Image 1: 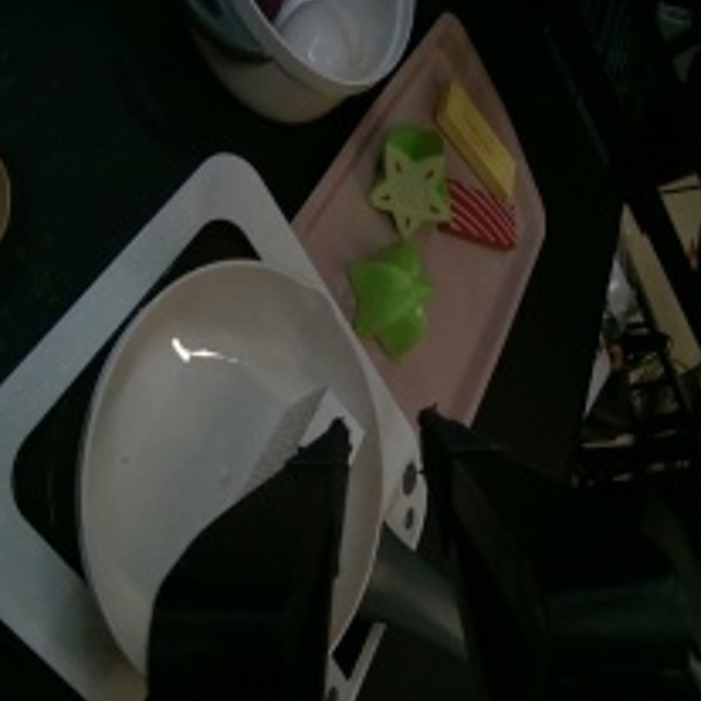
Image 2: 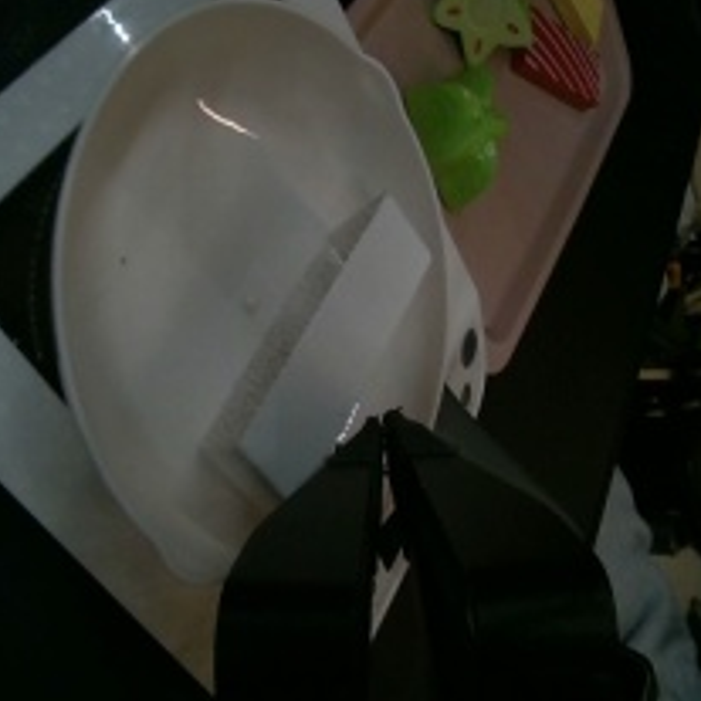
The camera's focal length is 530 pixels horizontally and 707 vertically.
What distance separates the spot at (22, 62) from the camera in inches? 5.8 inches
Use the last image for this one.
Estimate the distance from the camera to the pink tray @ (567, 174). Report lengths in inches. 12.5 inches
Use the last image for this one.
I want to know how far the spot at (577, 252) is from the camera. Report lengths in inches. 12.7 inches
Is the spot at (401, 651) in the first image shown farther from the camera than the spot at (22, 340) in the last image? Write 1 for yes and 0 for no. 1
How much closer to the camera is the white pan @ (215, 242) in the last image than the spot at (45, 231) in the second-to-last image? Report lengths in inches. 1.9 inches
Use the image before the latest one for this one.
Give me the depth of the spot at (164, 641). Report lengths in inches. 2.8 inches
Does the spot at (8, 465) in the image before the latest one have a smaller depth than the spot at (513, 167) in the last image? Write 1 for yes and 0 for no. 1
